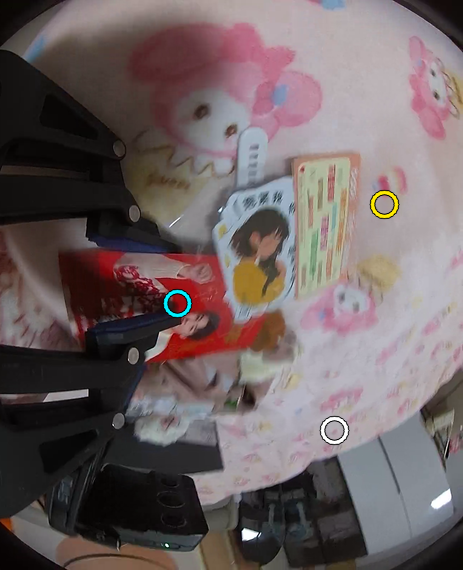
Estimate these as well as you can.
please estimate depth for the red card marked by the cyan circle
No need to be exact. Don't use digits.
Twelve centimetres
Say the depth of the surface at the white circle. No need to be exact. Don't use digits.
Fifty-six centimetres
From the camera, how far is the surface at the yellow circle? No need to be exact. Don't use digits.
Eleven centimetres
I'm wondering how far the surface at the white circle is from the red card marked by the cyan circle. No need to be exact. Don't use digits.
Seventy-seven centimetres
